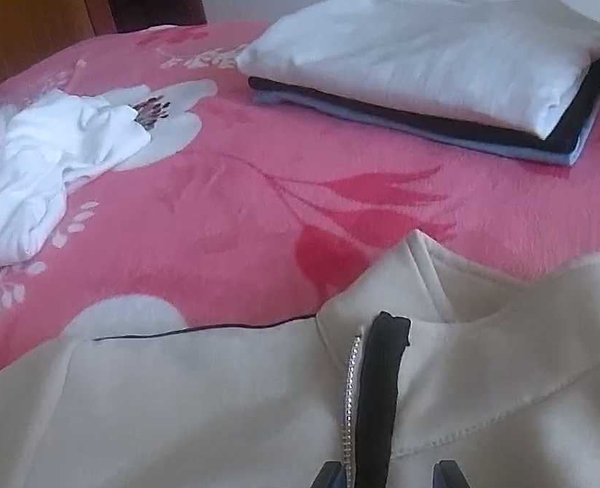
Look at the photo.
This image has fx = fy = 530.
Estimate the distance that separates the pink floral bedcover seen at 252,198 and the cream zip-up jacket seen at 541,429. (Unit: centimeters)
I'd say 25.3 cm.
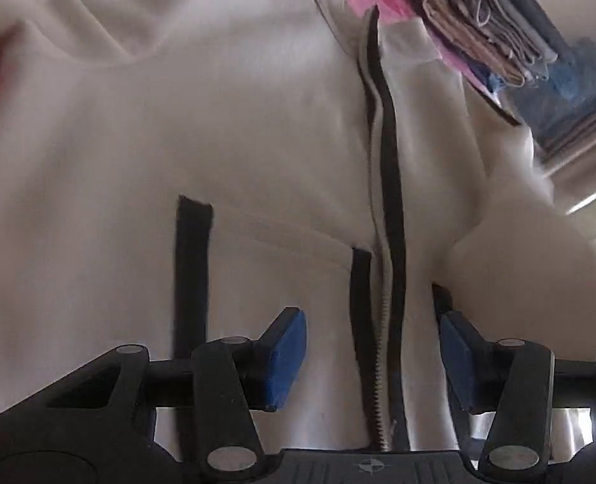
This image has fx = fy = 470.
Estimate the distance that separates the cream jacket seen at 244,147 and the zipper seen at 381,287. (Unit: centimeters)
I'd say 10.9 cm.
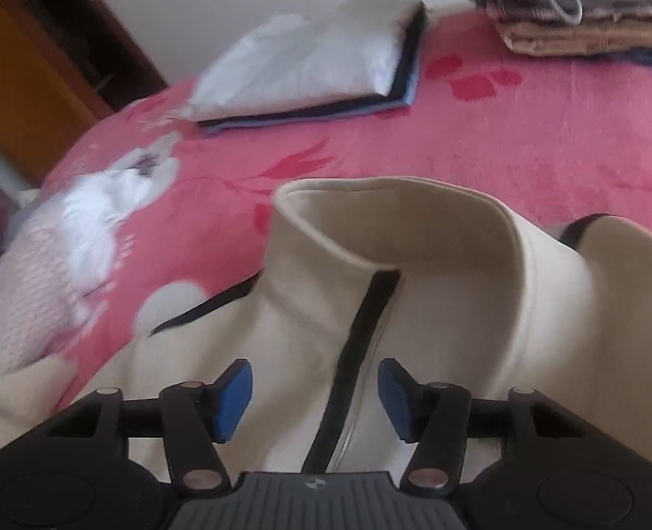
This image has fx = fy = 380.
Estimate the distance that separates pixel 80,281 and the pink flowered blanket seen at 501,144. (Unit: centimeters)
I'd say 45.1 cm.
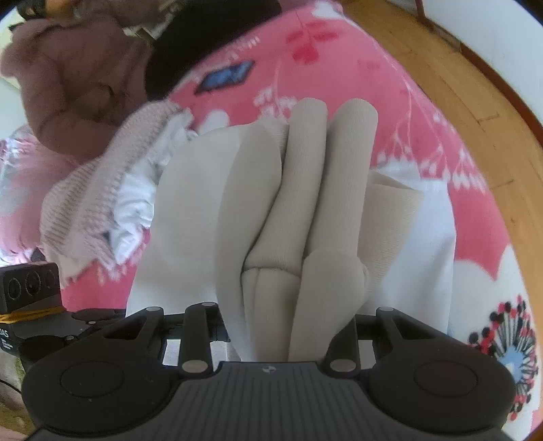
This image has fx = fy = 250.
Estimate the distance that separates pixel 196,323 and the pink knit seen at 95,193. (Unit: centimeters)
I'd say 47.8 cm.
